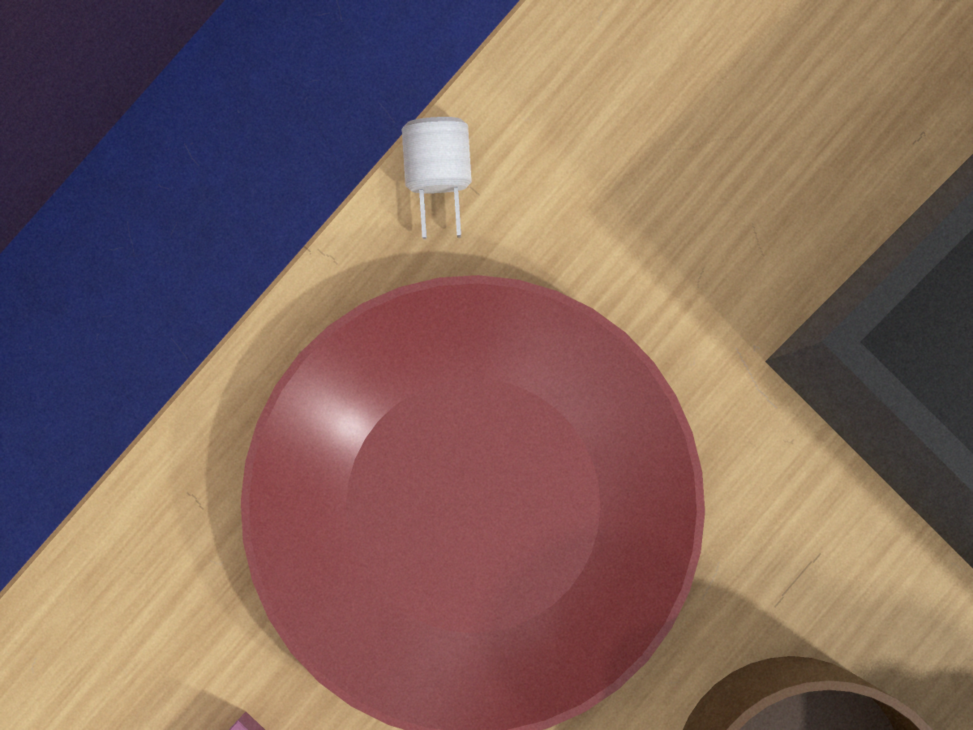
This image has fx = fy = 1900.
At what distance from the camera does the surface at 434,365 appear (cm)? 69.9 cm
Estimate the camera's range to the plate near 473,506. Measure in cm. 69.9 cm
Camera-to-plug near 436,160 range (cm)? 68.5 cm
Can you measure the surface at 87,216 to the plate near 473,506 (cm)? 94.7 cm
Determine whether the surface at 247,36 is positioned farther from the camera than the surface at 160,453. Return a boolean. True
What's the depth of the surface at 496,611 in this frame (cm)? 69.8 cm
